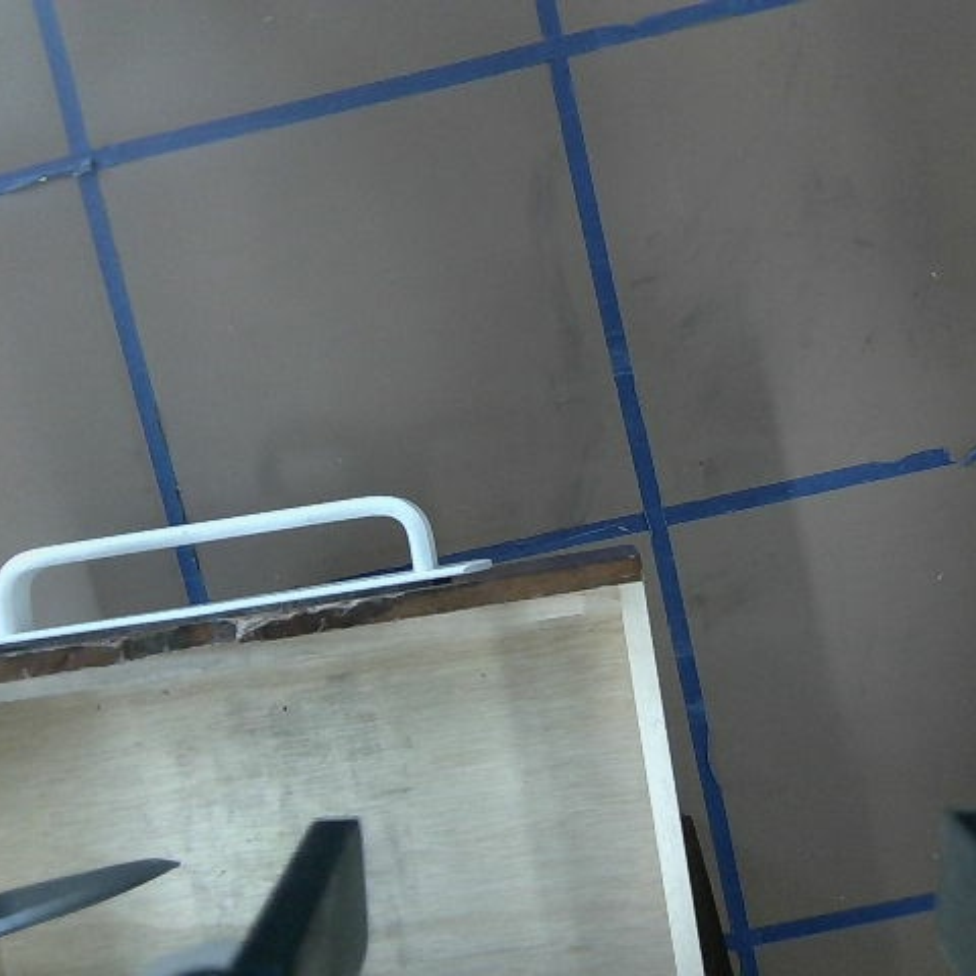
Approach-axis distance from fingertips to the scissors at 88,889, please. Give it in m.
0.133

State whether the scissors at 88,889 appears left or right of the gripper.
left

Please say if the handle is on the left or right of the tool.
left

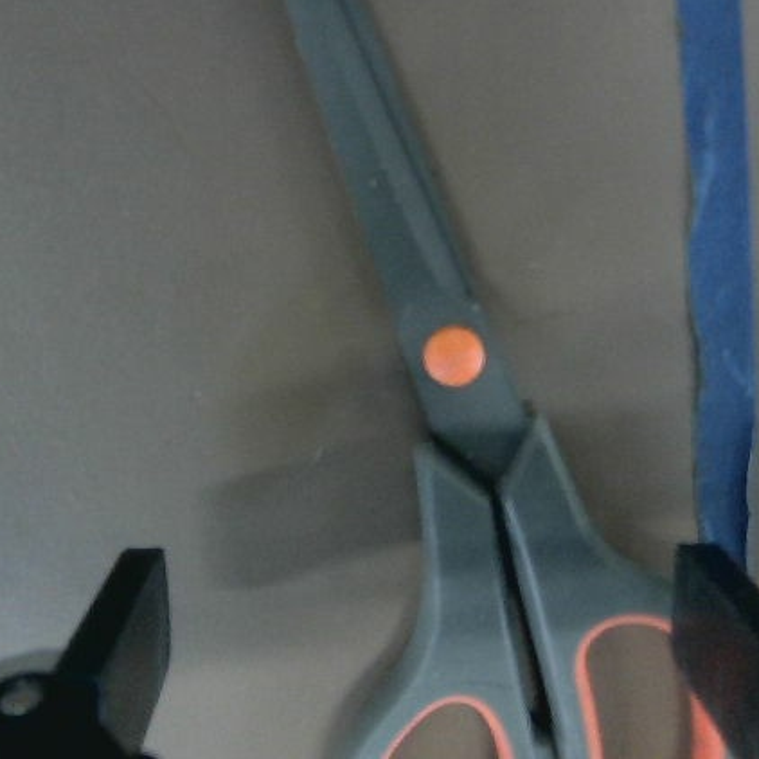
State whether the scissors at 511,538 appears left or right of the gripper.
right

